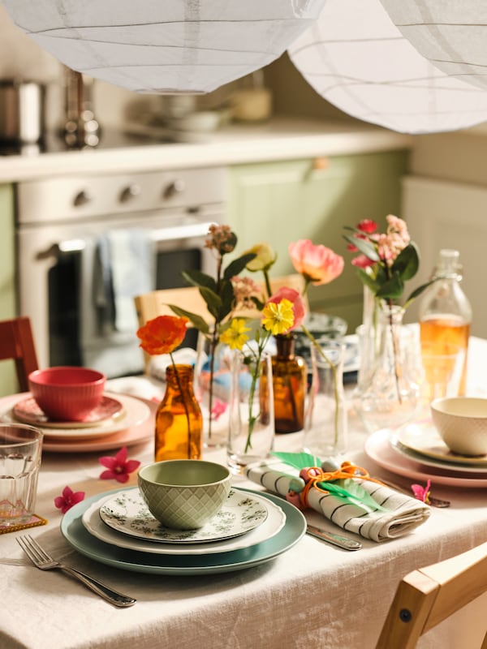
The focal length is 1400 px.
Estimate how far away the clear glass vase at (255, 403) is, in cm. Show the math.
Endpoints: (247, 354), (241, 471)
Actual span: about 15.6 cm
Span in the image = sqrt((247 - 241)^2 + (471 - 354)^2) = 117 px
Depth = focal length * actual span / span in the image = 1400 * 15.6 / 117 = 186.7 cm
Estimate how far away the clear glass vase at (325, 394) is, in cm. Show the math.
Endpoints: (325, 344), (325, 460)
Actual span: about 15.8 cm
Span in the image = 460 - 344 = 116 px
Depth = focal length * actual span / span in the image = 1400 * 15.8 / 116 = 190.7 cm
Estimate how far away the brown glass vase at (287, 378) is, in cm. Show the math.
Endpoints: (286, 334), (291, 433)
Actual span: about 14.3 cm
Span in the image = sqrt((291 - 286)^2 + (433 - 334)^2) = 99 px
Depth = focal length * actual span / span in the image = 1400 * 14.3 / 99 = 202.2 cm
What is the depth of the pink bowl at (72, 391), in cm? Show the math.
Endpoints: (29, 387), (104, 387)
Actual span: about 10.5 cm
Span in the image = 104 - 29 = 75 px
Depth = focal length * actual span / span in the image = 1400 * 10.5 / 75 = 196.0 cm
